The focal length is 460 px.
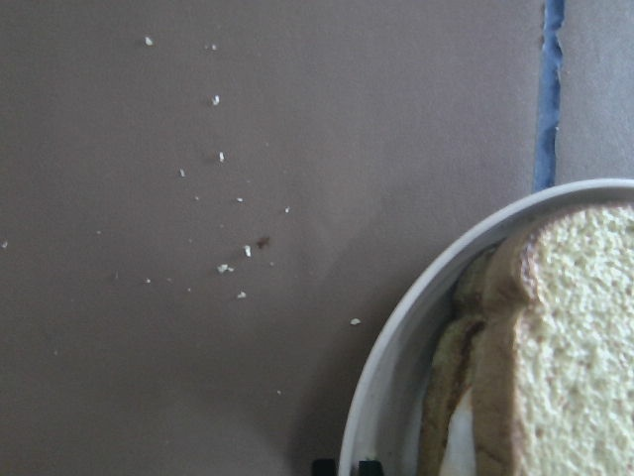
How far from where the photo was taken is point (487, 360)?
128 mm

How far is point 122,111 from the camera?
0.151 m

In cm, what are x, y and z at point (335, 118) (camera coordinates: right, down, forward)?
(0.6, -4.4, 16.6)

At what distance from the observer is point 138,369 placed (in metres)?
0.153

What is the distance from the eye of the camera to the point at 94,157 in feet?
0.490

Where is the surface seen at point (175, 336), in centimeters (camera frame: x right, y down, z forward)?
(-4.8, 3.2, 15.5)

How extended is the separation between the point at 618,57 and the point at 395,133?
0.106m

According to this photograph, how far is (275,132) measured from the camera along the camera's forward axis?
0.162 meters

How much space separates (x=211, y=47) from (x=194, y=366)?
109 millimetres

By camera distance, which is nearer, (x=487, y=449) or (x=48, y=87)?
(x=487, y=449)

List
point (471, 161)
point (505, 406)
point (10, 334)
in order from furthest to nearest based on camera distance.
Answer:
point (471, 161)
point (10, 334)
point (505, 406)

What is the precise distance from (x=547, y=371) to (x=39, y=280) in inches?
6.01

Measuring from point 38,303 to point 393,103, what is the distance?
0.457 ft

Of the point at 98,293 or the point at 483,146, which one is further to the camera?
the point at 483,146

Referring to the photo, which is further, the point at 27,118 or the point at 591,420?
the point at 27,118

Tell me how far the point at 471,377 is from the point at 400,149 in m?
0.083

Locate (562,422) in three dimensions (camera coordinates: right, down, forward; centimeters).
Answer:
(6.3, 4.7, 11.9)

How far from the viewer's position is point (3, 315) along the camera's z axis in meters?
0.144

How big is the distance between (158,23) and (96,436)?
0.138 metres

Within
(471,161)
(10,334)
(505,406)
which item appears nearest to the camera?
(505,406)

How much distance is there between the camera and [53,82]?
147mm

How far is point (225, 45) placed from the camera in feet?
0.518

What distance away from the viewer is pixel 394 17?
17.1 cm
